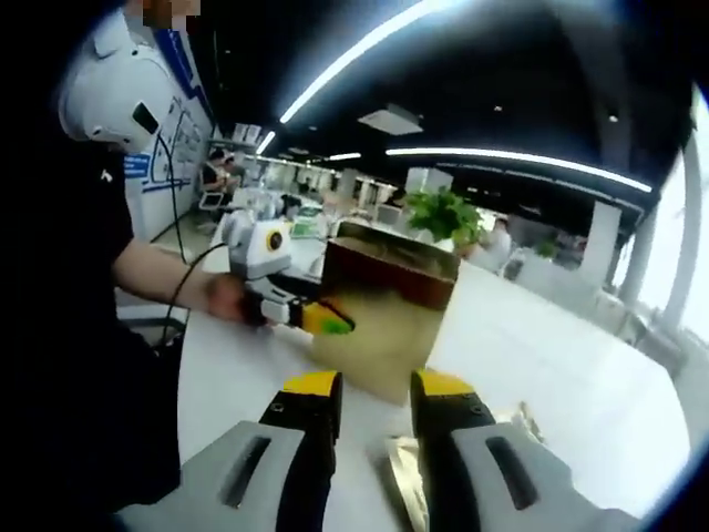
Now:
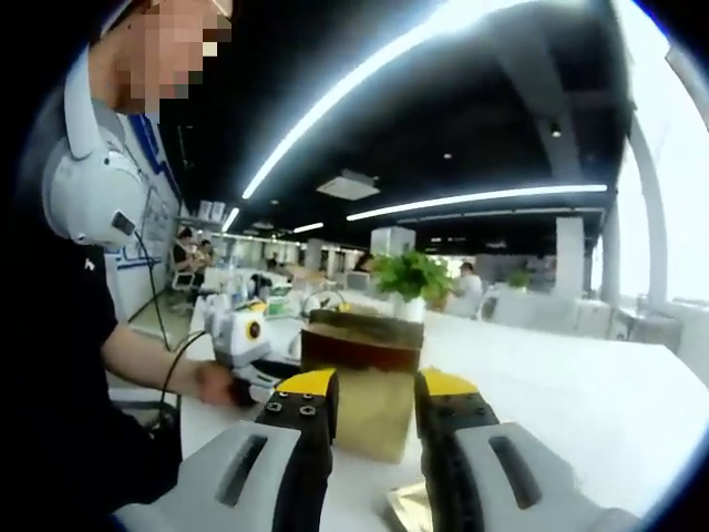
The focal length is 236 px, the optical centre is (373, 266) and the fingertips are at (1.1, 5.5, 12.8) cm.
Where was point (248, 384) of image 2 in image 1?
[261, 298]
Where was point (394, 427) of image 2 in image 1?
[407, 367]
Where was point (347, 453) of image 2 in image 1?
[352, 388]
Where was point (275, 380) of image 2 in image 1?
[290, 296]
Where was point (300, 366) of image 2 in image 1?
[320, 284]
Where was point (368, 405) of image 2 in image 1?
[383, 338]
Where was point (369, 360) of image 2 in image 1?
[395, 285]
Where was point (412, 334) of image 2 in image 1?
[447, 263]
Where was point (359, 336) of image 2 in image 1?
[389, 256]
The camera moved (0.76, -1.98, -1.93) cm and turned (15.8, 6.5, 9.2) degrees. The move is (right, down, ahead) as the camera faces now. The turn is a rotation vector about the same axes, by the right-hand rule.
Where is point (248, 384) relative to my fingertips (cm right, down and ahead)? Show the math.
Match in image 1: (261, 298)
Lens distortion: too large to triangulate
Depth by eye ≈ 22.3 cm
Right of the camera ≈ -14.6 cm
Down from the camera ≈ 13.8 cm
From the fingertips = (right, down, depth) − fingertips = (-14.6, 13.8, 22.3) − (1.1, 5.5, 12.8) = (-15.7, 8.3, 9.5) cm
Between the fingers? no
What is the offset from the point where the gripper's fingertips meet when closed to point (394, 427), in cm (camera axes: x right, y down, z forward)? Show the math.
Match in image 1: (407, 367)
Lens distortion: too large to triangulate
Depth by eye ≈ 20.4 cm
Right of the camera ≈ 2.3 cm
Down from the camera ≈ 16.8 cm
From the fingertips = (right, down, depth) − fingertips = (2.3, 16.8, 20.4) − (1.1, 5.5, 12.8) = (1.2, 11.3, 7.6) cm
Between the fingers? no
